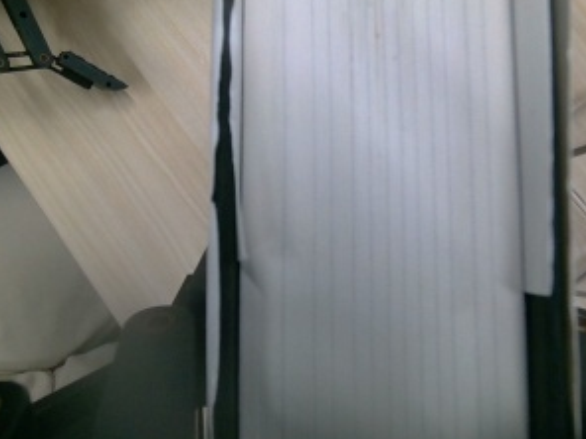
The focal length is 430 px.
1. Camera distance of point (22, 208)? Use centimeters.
35.8 cm or so.
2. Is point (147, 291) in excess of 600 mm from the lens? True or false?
false
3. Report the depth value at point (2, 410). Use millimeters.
Somewhere near 62 mm.
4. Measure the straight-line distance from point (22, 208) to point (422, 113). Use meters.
approx 0.381 m
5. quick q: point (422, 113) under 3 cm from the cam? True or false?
false
